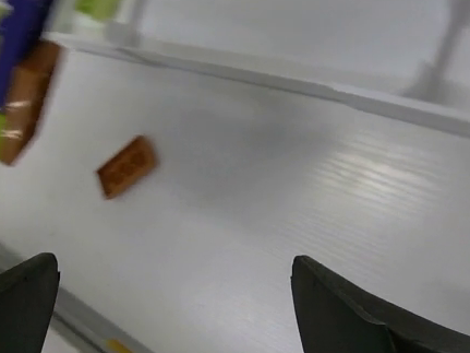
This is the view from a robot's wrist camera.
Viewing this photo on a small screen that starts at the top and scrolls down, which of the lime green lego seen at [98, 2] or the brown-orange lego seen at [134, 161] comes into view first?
The lime green lego

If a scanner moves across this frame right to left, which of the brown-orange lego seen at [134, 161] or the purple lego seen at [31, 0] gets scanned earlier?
The brown-orange lego

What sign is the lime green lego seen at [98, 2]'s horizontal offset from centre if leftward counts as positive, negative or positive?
Positive

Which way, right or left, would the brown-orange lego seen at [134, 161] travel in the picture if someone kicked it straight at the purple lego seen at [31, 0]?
Left

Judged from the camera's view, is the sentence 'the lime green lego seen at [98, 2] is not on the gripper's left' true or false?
False

